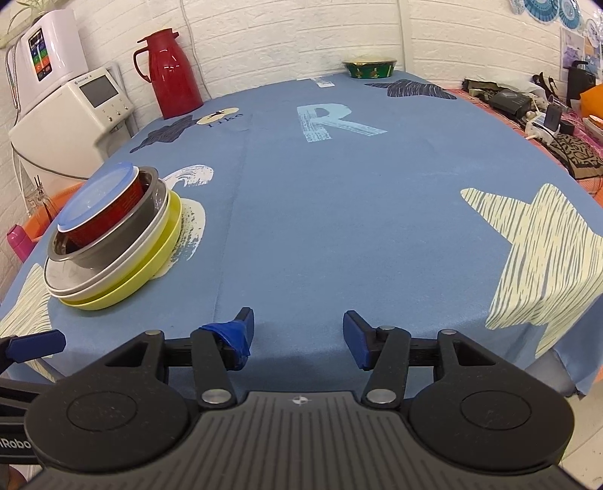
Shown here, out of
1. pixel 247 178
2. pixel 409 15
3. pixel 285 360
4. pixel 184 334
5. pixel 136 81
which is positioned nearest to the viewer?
pixel 285 360

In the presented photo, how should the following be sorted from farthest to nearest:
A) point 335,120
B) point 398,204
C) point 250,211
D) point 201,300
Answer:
point 335,120
point 250,211
point 398,204
point 201,300

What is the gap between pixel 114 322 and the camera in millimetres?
200

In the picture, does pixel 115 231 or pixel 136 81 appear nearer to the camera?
pixel 115 231

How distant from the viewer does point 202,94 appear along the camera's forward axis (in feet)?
2.684

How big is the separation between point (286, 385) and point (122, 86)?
107.5 cm

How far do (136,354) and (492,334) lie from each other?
0.208m

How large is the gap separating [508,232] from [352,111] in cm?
35.9

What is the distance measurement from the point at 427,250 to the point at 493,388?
0.165m

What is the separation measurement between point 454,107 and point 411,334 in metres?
0.473

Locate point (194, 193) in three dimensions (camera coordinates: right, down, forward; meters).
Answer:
(-0.134, -0.065, 0.332)

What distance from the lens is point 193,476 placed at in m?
0.032

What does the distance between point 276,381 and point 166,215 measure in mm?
179

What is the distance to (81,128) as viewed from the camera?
1.983 ft

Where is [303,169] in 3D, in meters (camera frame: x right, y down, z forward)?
(0.003, -0.090, 0.324)

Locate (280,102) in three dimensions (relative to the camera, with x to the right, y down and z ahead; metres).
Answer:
(-0.047, -0.326, 0.583)

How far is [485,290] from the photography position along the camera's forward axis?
0.167m

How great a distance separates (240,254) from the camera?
23.7 cm

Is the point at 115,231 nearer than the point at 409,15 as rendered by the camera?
Yes

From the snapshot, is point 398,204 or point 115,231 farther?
point 398,204

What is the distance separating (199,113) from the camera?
69.7 cm

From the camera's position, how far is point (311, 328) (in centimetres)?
17.4

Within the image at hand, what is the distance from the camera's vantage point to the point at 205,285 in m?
0.216
